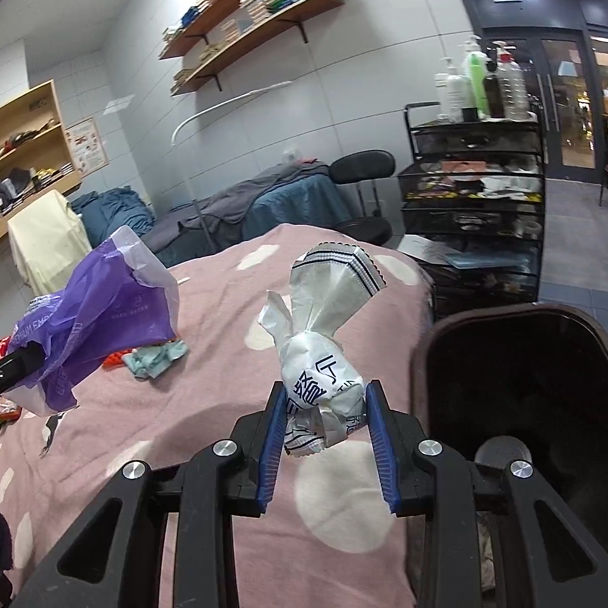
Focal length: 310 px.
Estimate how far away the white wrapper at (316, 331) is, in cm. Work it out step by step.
Real size ≈ 8.9 cm
Edges: (300, 455), (329, 243)
Apparent size = sqrt((329 - 300)^2 + (455 - 243)^2) = 214 px
Distance from the camera = focal length * real size / apparent size = 310 * 8.9 / 214 = 12.9 cm
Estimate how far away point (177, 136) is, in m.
1.864
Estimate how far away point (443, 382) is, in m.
0.330
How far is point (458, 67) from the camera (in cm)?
59.6
